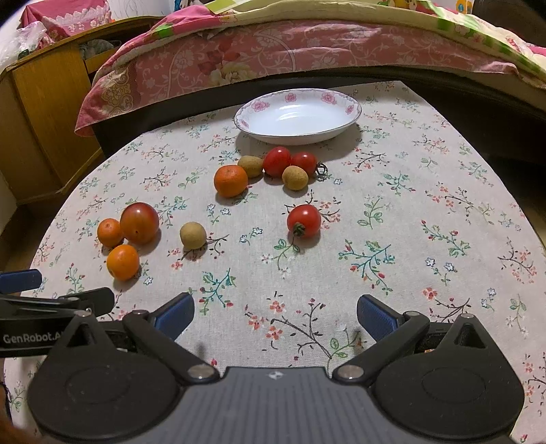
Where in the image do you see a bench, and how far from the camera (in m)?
(426, 204), 0.225 m

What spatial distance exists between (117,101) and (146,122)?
0.296 ft

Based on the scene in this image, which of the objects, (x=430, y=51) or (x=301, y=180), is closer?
(x=301, y=180)

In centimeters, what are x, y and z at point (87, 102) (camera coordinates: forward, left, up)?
(38.5, 42.2, 29.8)

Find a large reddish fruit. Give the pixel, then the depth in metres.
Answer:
(140, 222), 0.220 metres

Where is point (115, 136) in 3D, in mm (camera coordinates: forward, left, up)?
(464, 372, 230)

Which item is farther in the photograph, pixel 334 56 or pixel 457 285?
pixel 334 56

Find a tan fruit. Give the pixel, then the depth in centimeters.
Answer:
[193, 235], 21.7 centimeters

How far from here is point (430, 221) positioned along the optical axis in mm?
211

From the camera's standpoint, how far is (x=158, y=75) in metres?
0.391

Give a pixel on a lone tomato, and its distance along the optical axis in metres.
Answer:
(303, 220), 0.207 metres

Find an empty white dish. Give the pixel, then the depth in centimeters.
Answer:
(341, 128), 27.7 centimeters

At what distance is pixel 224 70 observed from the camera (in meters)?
0.385

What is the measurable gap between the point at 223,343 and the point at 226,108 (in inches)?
16.66

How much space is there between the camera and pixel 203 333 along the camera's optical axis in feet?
0.567

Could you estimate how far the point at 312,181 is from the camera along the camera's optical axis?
27.0cm

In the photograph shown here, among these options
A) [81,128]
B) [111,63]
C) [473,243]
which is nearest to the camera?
[473,243]

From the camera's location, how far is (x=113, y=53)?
0.733m

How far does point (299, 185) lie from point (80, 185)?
38.4cm

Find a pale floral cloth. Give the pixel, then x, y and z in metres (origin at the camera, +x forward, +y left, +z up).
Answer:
(375, 259), at (0.196, -0.081, -0.019)

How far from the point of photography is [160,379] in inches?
1.89

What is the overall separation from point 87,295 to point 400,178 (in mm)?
310

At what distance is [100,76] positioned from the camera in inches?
15.46
